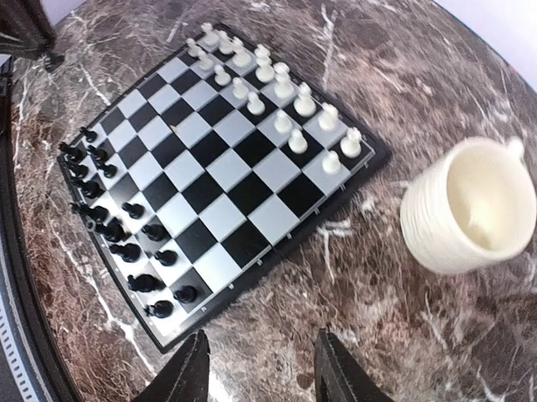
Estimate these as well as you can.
<question>Euclidean distance, fingertips → the black pawn at x=129, y=251 (millimetres)? No need to be exact. Leave out the unit.</question>
<answer>197</answer>
<question>Where's the board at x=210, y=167 relative to you, gripper frame, all three ways (millimetres)? No need to be exact.</question>
<answer>49 left, 0 up, 193 forward</answer>
<question>How far forward along the gripper's axis does the cream ribbed mug sit relative to the gripper's fingertips (millimetres)? No need to be exact. Leave out the unit.</question>
<answer>139</answer>
<question>How far across, left or right, is the cream ribbed mug from the jaws (millimetres)? No need to be exact.</question>
<answer>198 right</answer>
